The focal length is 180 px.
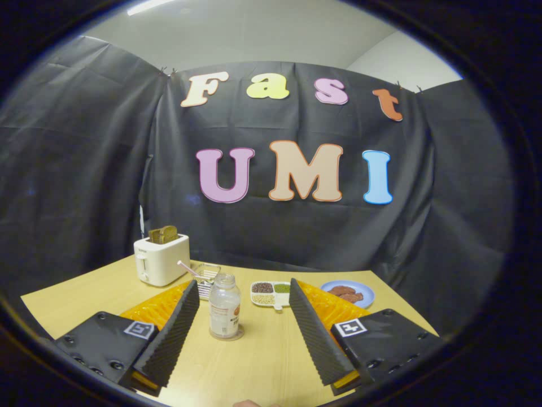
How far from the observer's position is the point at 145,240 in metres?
0.518

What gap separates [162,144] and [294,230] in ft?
3.004

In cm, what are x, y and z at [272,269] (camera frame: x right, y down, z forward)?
(1.4, 37.9, 87.3)

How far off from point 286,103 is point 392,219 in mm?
832

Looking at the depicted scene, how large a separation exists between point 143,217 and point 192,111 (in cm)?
78.9

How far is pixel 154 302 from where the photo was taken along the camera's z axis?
0.084m

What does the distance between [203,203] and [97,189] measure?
0.572m

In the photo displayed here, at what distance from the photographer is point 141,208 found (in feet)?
2.953

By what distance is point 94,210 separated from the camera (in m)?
0.571

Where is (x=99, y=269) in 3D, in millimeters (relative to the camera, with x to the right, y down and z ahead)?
(-688, 306, 458)

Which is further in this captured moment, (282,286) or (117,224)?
(117,224)

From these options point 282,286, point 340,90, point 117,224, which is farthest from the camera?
point 340,90

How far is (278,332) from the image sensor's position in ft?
1.100

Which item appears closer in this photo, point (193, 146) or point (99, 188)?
point (99, 188)

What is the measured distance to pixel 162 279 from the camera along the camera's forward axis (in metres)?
0.469

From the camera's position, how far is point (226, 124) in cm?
86.6

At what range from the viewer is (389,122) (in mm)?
767

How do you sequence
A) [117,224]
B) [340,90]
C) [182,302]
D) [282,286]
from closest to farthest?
[182,302] < [282,286] < [117,224] < [340,90]

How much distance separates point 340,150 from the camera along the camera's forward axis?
804mm

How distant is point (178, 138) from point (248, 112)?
0.428m

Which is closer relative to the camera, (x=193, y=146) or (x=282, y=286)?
(x=282, y=286)

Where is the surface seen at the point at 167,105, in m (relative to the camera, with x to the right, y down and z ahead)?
(-0.625, -0.725, 0.879)

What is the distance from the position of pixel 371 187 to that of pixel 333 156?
0.803 feet
